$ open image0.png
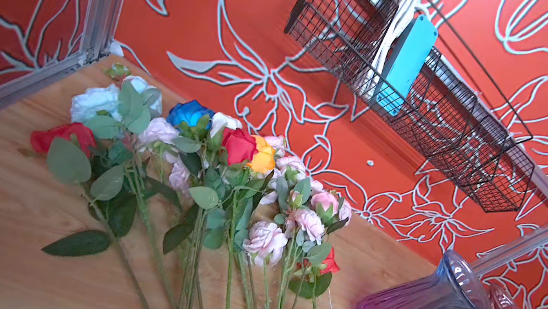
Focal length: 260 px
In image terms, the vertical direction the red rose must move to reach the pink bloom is down.
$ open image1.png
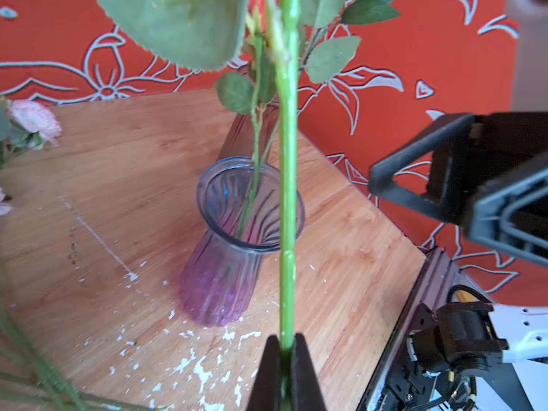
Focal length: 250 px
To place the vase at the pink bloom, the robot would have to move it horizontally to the left in the image.
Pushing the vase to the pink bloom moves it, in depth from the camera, farther
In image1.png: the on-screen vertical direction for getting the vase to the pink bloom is up
